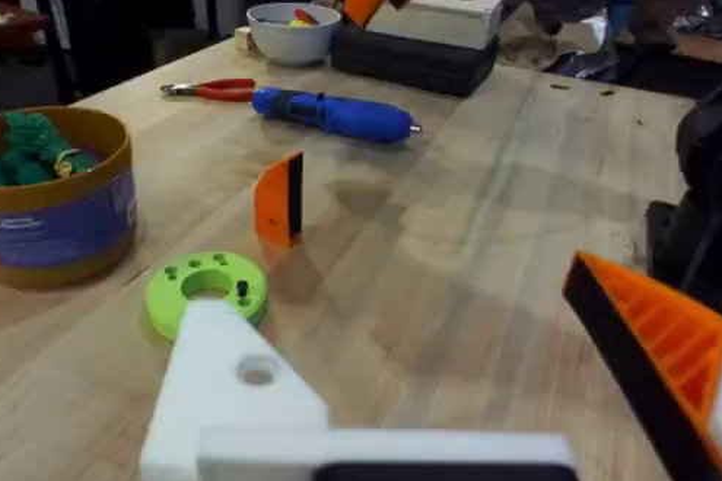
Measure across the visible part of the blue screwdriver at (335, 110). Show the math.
Actual span ≈ 4.5 cm
Edge pixels: (331, 133), (338, 96)
Span in pixels = sqrt((338 - 331)^2 + (133 - 96)^2) = 38 px
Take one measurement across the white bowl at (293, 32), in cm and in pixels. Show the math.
Actual span ≈ 12.8 cm
Edge pixels: (251, 34), (333, 34)
Span in pixels = 333 - 251 = 82 px
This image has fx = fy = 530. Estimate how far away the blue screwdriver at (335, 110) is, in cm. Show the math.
Depth = focal length * actual span / span in pixels = 530 * 4.5 / 38 = 62.8 cm
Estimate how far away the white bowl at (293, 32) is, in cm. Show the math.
Depth = focal length * actual span / span in pixels = 530 * 12.8 / 82 = 82.7 cm
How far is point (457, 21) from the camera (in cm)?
77.5
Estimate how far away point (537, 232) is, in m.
0.51
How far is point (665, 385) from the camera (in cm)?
14.7
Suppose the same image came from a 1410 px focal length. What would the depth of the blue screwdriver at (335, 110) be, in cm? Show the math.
Depth = focal length * actual span / span in pixels = 1410 * 4.5 / 38 = 167.0 cm
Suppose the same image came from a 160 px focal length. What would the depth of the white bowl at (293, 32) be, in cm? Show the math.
Depth = focal length * actual span / span in pixels = 160 * 12.8 / 82 = 25.0 cm
